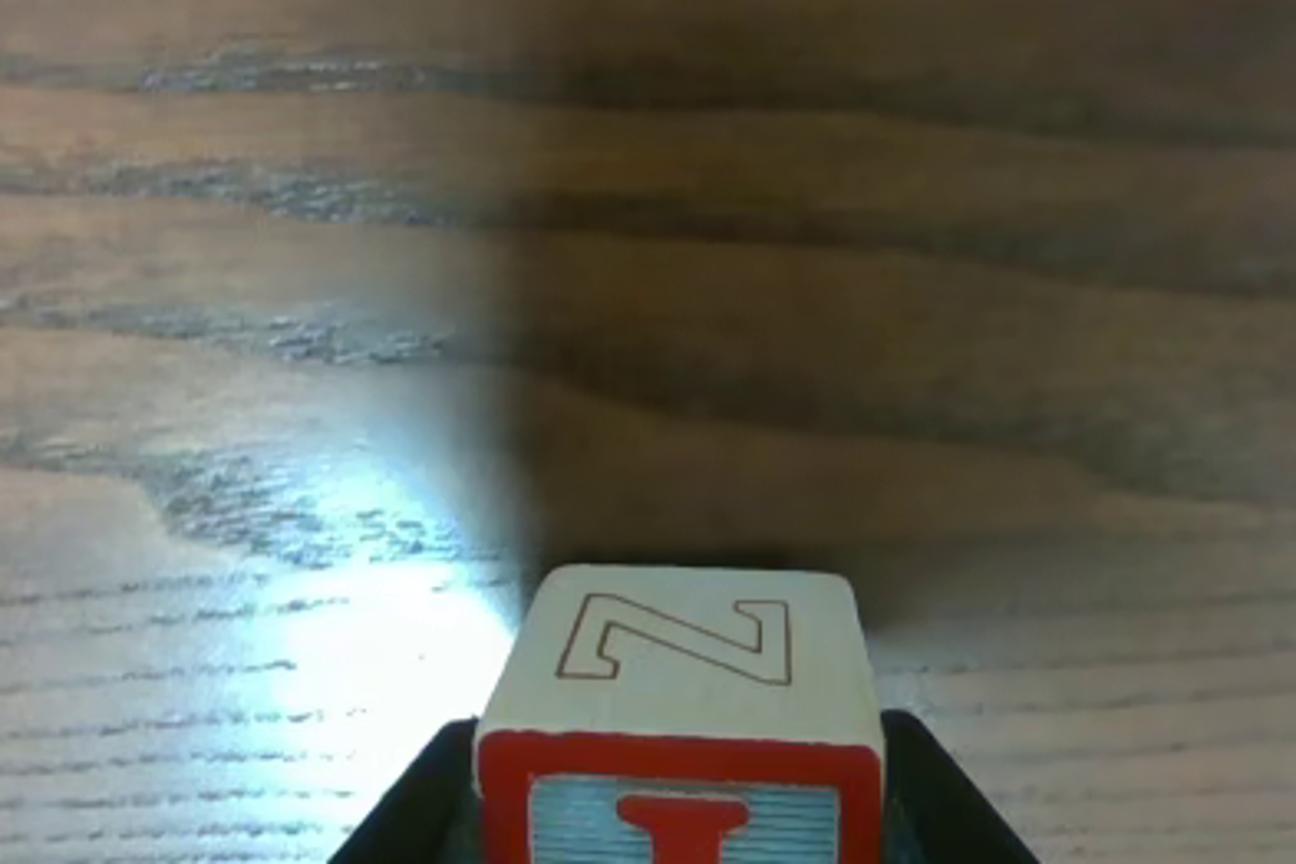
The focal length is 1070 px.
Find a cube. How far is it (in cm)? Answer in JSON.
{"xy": [680, 727], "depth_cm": 7.9}
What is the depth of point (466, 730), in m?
0.09
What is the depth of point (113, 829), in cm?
11.9
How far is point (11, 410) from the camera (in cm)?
10.6
